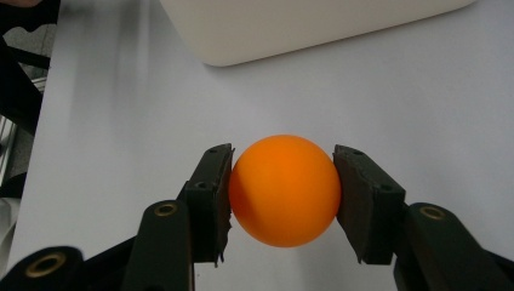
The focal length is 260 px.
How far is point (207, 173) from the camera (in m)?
0.080
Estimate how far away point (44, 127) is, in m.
0.225
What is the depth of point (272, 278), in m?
0.151
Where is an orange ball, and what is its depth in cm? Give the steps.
Position in the image: (284, 186)
Edge pixels: (284, 135), (284, 246)
Span in pixels = 246 - 135 = 111 px
True span ≈ 3.6 cm
Distance from the camera = focal length * true span / span in pixels = 260 * 3.6 / 111 = 8.4 cm
